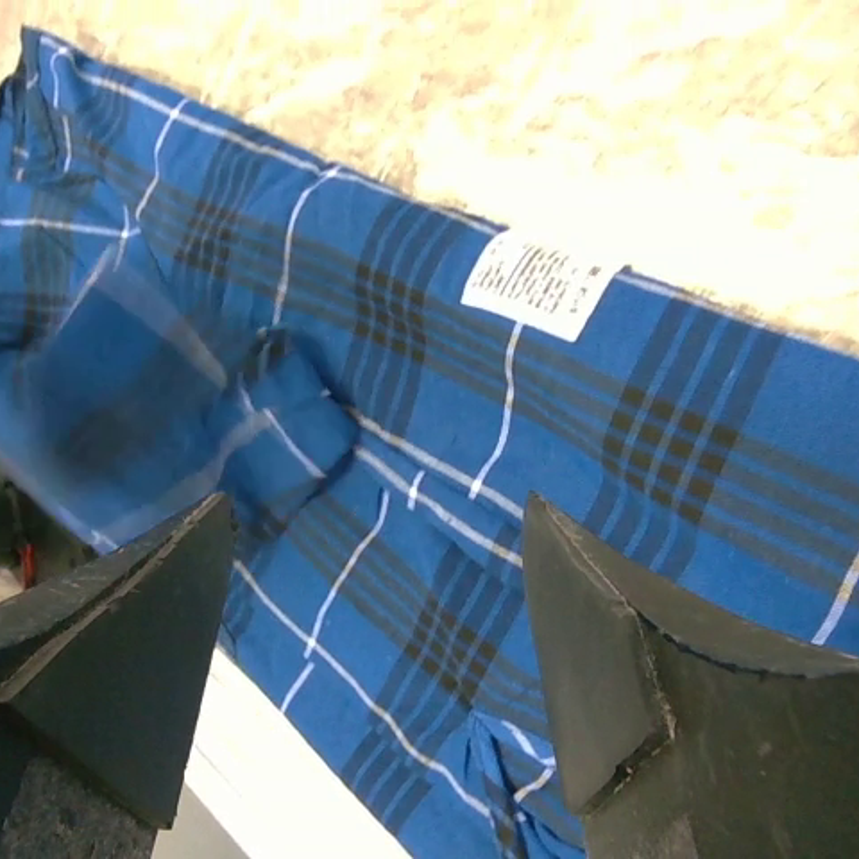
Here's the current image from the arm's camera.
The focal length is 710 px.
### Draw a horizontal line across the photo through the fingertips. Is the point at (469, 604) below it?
Yes.

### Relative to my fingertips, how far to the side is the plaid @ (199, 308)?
Roughly 4.0 in to the left.

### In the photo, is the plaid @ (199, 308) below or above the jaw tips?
The plaid @ (199, 308) appears above the jaw tips in the photo.

